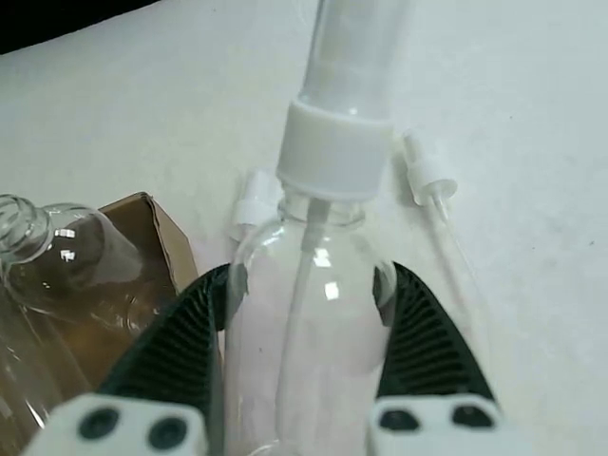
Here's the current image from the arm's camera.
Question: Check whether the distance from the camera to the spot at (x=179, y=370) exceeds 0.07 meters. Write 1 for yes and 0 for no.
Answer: 1

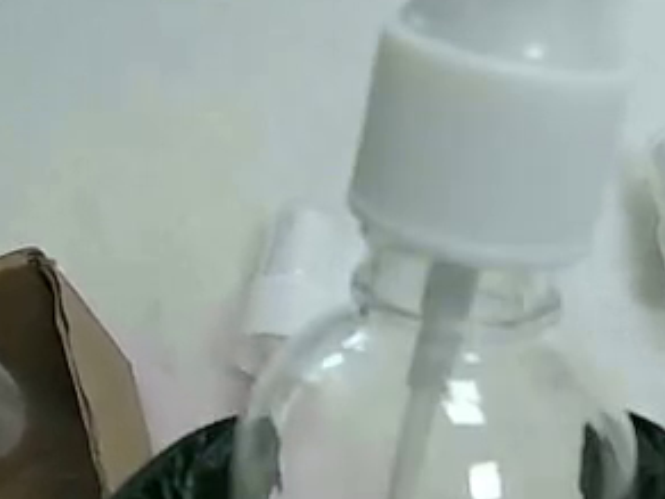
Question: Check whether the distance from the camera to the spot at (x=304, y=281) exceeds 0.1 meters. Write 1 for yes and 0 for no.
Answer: 1

